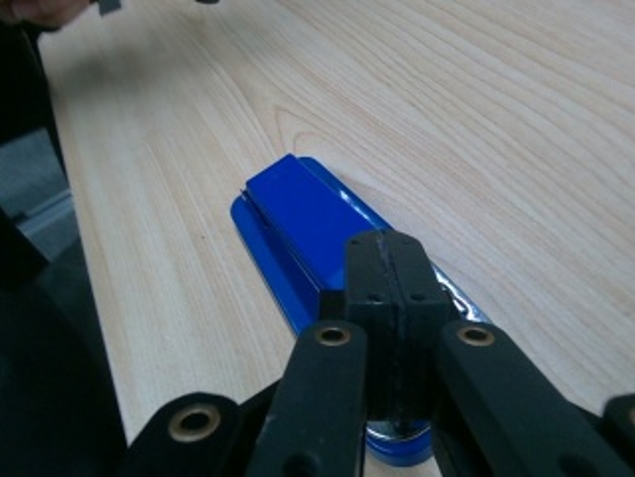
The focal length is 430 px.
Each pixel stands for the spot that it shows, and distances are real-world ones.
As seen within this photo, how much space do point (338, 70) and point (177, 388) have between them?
0.192 m

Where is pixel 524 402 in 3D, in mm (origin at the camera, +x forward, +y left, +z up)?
(54, -27, -21)

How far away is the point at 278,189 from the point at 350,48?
12.6cm

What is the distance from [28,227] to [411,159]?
4.687ft

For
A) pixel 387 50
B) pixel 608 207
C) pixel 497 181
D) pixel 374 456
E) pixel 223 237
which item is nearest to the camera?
pixel 374 456

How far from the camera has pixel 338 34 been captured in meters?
0.277

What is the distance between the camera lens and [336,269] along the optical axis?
6.18 inches

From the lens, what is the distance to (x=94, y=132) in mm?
291

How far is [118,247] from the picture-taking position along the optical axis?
0.735 ft

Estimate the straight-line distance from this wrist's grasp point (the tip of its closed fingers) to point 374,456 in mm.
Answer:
55

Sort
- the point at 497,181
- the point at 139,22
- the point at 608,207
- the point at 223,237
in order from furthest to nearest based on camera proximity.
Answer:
the point at 139,22 > the point at 223,237 > the point at 497,181 > the point at 608,207

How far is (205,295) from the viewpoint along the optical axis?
19.2 cm

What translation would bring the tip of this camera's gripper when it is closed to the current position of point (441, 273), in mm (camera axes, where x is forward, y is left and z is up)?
(51, -32, -7)

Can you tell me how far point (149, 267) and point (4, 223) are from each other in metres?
0.294

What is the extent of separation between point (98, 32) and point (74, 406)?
0.318 metres

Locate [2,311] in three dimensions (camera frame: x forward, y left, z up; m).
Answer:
(0.243, 0.171, -0.039)

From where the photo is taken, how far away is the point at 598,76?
19.8 cm

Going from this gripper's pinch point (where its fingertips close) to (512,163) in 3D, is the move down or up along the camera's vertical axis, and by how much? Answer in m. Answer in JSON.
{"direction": "up", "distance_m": 0.039}

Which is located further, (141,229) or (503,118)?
(141,229)

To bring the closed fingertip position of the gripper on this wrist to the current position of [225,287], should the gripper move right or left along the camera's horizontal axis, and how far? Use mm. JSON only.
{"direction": "left", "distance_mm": 55}

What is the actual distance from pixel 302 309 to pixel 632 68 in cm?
19.2

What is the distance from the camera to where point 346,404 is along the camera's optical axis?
0.055 metres

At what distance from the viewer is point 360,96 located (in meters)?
0.238

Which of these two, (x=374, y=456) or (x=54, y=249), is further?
(x=54, y=249)

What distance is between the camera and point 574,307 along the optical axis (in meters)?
0.144

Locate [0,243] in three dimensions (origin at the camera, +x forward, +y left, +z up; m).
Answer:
(0.415, 0.293, -0.005)

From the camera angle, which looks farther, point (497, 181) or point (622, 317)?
point (497, 181)
